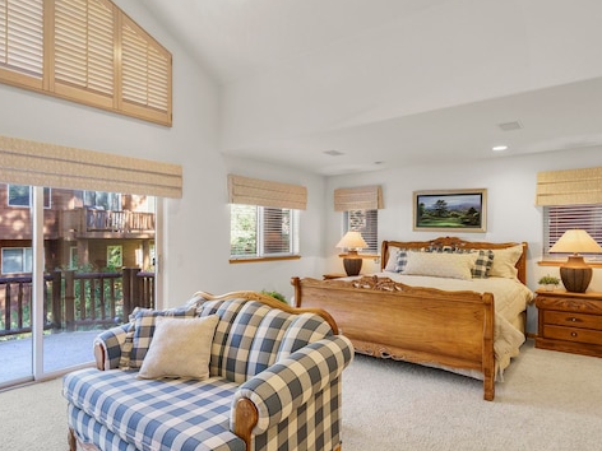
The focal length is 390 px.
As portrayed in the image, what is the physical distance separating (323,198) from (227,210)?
2191mm

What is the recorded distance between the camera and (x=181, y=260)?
442 cm

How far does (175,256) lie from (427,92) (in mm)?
3042

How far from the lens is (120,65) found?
3.91m

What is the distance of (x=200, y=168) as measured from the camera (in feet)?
15.2

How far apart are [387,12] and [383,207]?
3.18m

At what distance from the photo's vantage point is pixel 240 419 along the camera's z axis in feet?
5.08

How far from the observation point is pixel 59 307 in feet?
12.1

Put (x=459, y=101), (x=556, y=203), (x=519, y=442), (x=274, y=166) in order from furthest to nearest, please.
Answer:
1. (x=274, y=166)
2. (x=556, y=203)
3. (x=459, y=101)
4. (x=519, y=442)

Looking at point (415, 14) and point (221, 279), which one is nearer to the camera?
point (415, 14)

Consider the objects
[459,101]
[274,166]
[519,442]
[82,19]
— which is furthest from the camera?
[274,166]

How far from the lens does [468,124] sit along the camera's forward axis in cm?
359

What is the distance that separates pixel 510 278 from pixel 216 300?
365 centimetres

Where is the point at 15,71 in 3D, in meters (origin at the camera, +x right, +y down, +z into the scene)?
(-2.28, -1.23, 3.23)

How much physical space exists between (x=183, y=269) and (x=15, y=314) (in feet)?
5.04

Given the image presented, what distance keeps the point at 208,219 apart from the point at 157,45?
6.39ft

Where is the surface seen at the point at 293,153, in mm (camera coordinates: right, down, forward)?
(-84, -902, 4965)

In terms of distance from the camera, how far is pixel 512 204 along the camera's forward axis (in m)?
4.95

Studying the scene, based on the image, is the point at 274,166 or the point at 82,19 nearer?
the point at 82,19

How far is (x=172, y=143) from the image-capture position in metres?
4.37

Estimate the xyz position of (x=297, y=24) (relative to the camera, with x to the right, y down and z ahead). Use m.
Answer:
(-0.03, -1.83, 3.63)

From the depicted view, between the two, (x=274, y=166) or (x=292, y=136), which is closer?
(x=292, y=136)

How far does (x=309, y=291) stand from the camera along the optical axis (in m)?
4.15
